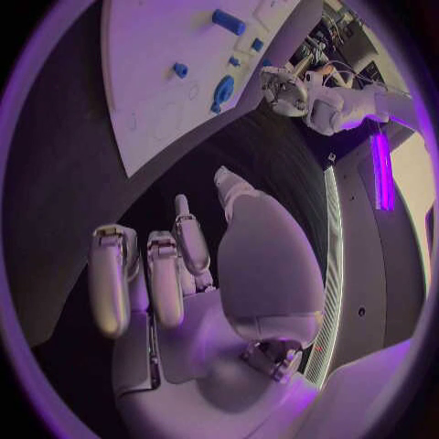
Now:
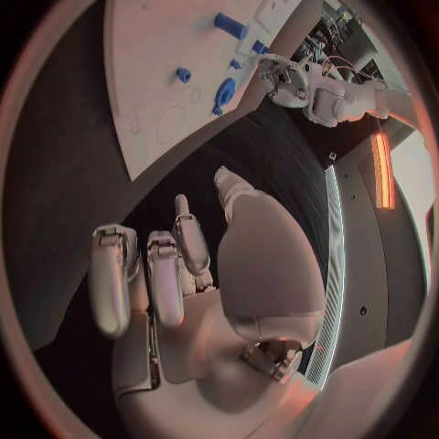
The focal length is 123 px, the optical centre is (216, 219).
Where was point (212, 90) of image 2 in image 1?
[210, 87]
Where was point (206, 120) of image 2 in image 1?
[204, 117]
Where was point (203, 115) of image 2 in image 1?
[201, 113]
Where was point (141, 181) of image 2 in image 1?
[138, 178]
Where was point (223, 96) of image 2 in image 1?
[222, 94]
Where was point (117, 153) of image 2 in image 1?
[113, 149]
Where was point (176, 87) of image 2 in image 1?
[174, 83]
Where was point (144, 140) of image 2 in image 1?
[140, 136]
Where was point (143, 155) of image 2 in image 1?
[140, 152]
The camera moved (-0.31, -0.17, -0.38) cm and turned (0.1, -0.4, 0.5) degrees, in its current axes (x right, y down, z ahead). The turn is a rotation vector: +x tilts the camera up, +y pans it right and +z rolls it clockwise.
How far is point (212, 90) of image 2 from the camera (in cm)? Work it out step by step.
Same point in image 1: (210, 87)
Lens distortion: small
Corrected for the turn = (210, 87) rotated by (-0.1, 0.4, -0.5) degrees = (210, 88)
Shift in x = 210 - 212 = -2 px, too small to triangulate
Depth by eye ≈ 19.7 cm
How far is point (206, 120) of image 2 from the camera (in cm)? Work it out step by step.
Same point in image 1: (204, 117)
Lens distortion: too large to triangulate
Depth by eye ≈ 27.3 cm
